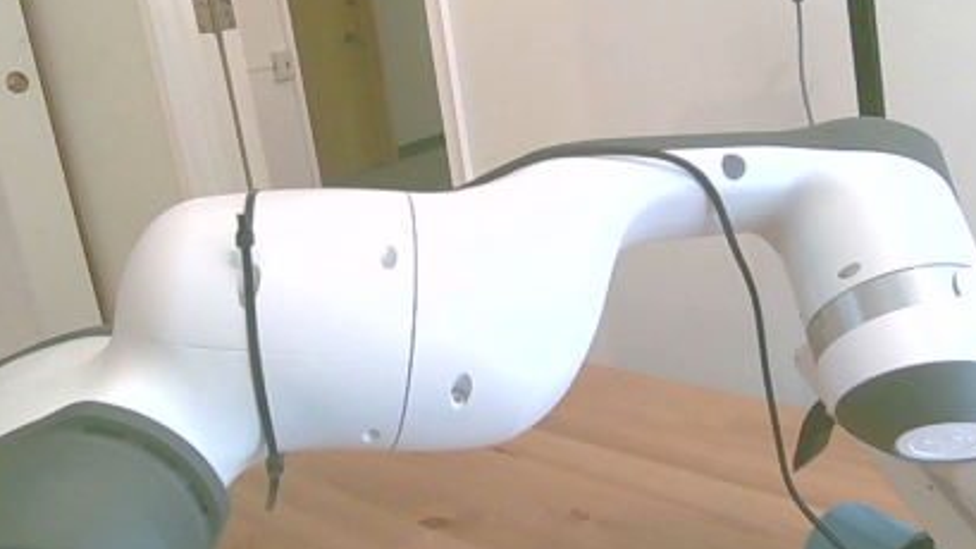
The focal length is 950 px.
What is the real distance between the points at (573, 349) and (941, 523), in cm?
35.3
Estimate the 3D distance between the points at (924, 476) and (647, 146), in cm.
30.1
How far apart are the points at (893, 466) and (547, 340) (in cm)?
35.7
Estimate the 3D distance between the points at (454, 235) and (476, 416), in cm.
7.0
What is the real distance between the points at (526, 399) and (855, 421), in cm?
17.8
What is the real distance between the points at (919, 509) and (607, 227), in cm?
34.2
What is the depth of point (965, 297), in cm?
43.4
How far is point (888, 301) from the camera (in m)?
0.441
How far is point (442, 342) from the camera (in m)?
0.349
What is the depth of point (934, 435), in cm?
43.7
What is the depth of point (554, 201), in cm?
40.3
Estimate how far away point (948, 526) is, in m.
0.585
